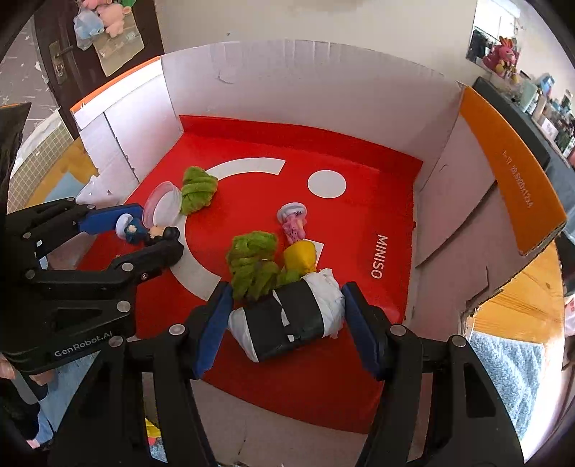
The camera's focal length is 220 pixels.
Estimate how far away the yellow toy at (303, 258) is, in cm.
12.9
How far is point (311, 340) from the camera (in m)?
0.102
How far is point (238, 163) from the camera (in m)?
0.199
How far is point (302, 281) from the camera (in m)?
0.115
